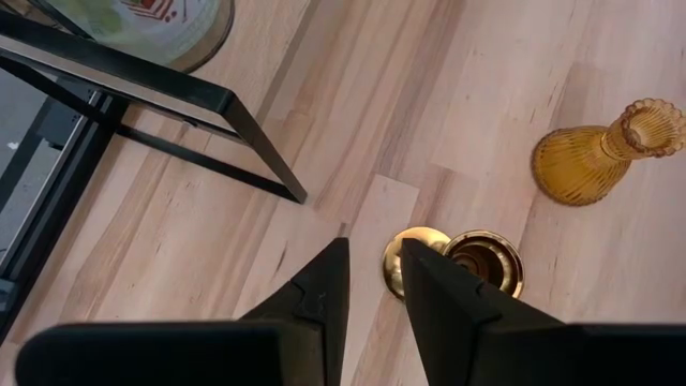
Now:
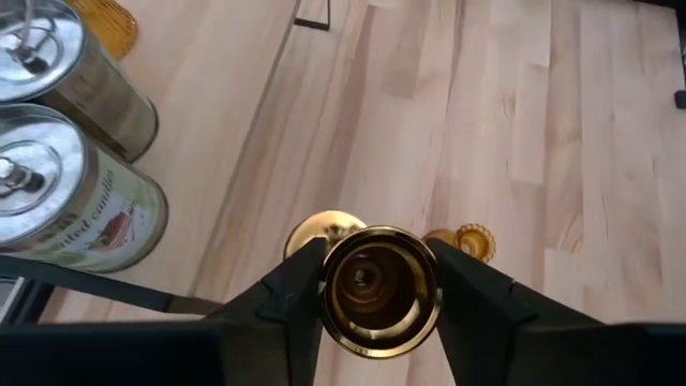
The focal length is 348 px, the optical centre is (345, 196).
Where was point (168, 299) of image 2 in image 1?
[228, 101]
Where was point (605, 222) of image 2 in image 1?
out of view
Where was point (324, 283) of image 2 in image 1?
on the gripper
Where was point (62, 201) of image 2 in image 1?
out of view
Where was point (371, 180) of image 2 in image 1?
[483, 57]
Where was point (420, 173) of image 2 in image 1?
[551, 53]
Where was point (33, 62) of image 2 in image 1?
out of view
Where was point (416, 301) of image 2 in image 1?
moved
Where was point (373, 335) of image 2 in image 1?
moved
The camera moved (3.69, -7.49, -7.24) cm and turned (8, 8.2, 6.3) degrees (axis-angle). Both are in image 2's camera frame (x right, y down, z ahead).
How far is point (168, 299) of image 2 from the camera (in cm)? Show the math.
In image 1: (228, 101)
Lens distortion: small
With the camera's turn undone = (228, 101) rotated by (-8, -8.2, -6.3) degrees = (166, 164)
Shift in y = 164 - 299 = -135 px
Pixels from centre = 164 - 196 = -32 px
Depth = (focal length × move down - pixels from centre × move ahead) / shift = (348 × (-7.49) - (-32) × (-7.24)) / (-135) = (-2606.52 - 231.68) / (-135) = -2838.2 / (-135) = 21.0 cm
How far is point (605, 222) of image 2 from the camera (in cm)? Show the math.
In image 1: out of view, so can't triangulate
Estimated depth ≈ 42.3 cm
